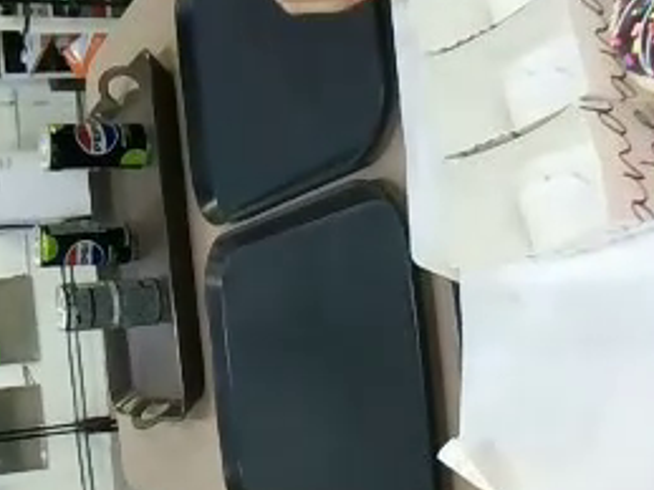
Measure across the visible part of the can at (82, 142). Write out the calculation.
True size: about 11.6 cm
Edges: (41, 144), (147, 141)
Apparent size = sqrt((147 - 41)^2 + (144 - 141)^2) = 106 px
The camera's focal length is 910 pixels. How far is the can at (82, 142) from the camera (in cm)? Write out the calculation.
Depth = focal length * true size / apparent size = 910 * 11.6 / 106 = 99.6 cm
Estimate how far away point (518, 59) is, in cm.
42.0
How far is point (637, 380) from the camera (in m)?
0.385
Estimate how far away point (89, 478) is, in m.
4.928
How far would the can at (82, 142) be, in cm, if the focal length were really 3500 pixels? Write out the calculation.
Depth = focal length * true size / apparent size = 3500 * 11.6 / 106 = 383.0 cm
